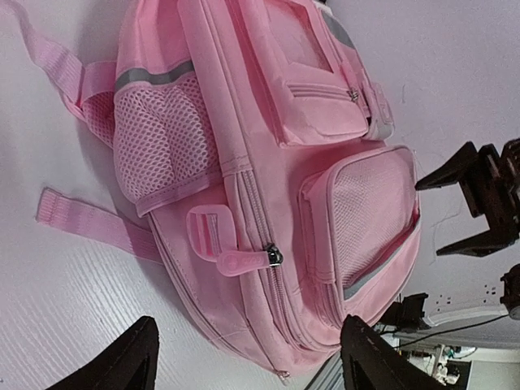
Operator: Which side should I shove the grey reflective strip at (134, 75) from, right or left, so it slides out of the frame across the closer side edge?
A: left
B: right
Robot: B: right
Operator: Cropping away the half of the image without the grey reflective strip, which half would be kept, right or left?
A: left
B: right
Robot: A: left
